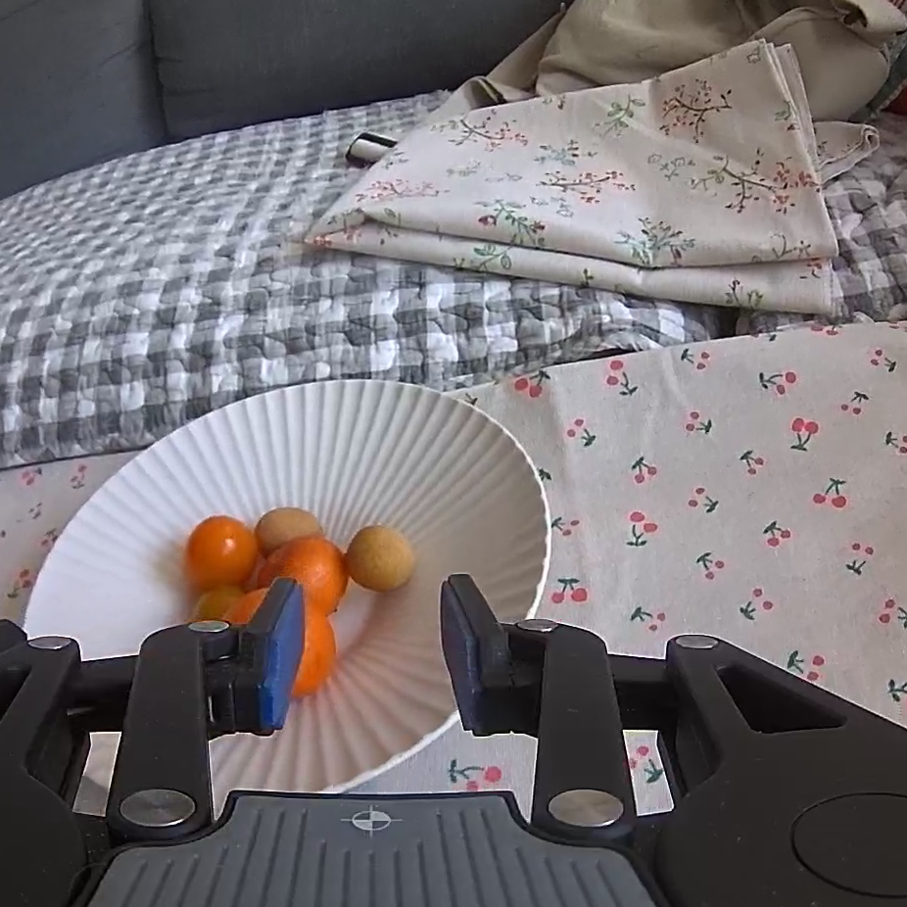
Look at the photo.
### Which is farther away in this picture, the grey checked quilt near (140, 291) or the orange tomato near (222, 548)?
grey checked quilt

### Width of the small tan fruit near (380, 561) please. Report lengths in cm. Just the number.
2.7

### How far is the grey checked quilt near (140, 291) from the orange tomato near (222, 548)? Report lengths in cm. Just the number.
23.5

### camera to the small tan fruit near (380, 561) distance pls
Report lengths in cm. Just the number.
27.8

